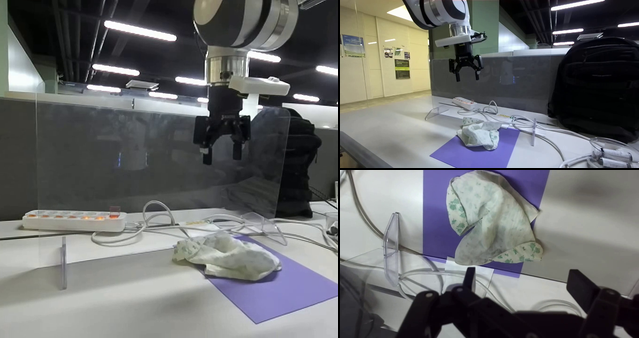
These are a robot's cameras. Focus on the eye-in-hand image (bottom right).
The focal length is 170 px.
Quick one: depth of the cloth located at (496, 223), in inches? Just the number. 14.1
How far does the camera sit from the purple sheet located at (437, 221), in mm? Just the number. 409
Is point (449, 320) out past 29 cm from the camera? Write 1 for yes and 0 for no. 0
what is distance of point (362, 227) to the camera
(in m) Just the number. 0.439
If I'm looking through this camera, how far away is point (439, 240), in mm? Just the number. 429
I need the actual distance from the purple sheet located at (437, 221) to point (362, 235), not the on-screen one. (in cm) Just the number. 21.2
